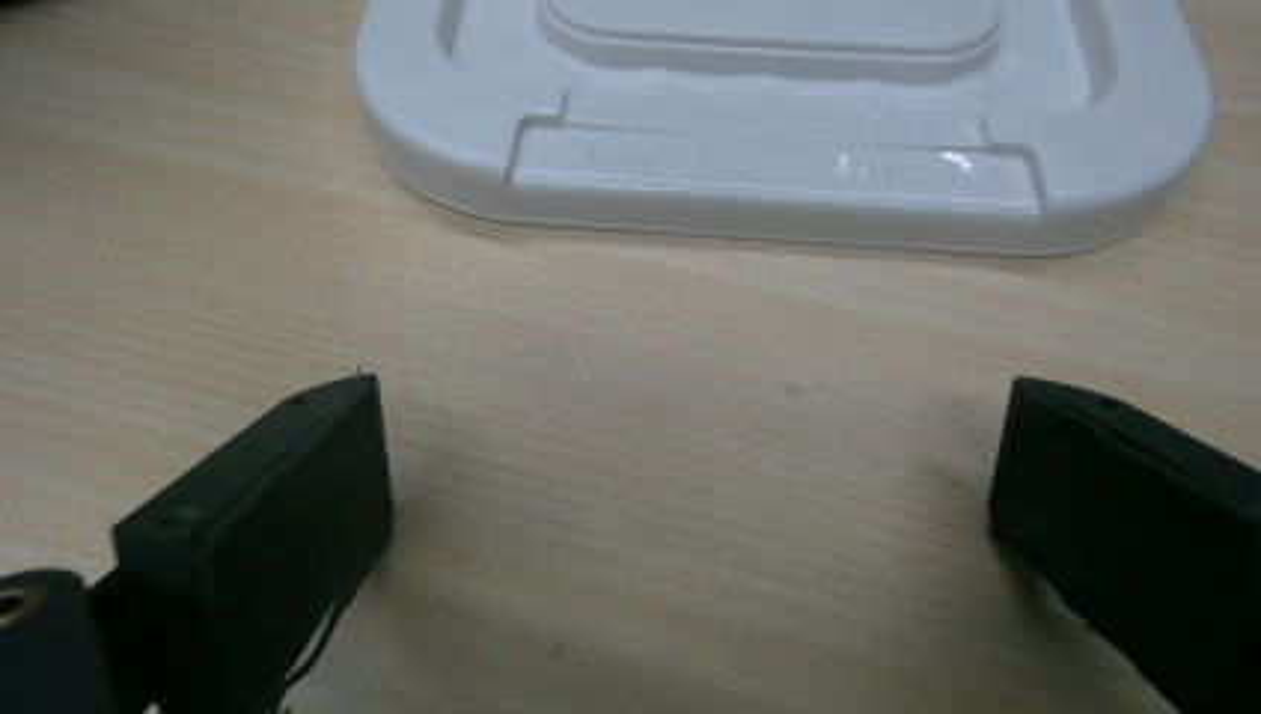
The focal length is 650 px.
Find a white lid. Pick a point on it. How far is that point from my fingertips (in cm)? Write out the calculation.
Where the fingertips would meet: at (680, 406), depth ≈ 11.2 cm
White lid: at (962, 126), depth ≈ 12.0 cm
Forward = object depth - fingertip depth = 12.0 - 11.2 = 0.8 cm
Right of the fingertips ≈ 5.3 cm
Down from the fingertips ≈ -5.2 cm
Distance = sqrt(forward^2 + right^2 + down^2) = sqrt(0.8^2 + 5.3^2 + (-5.2)^2) = 7.5 cm
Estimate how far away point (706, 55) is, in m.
0.13
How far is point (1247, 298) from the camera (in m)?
0.12
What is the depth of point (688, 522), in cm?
9.8
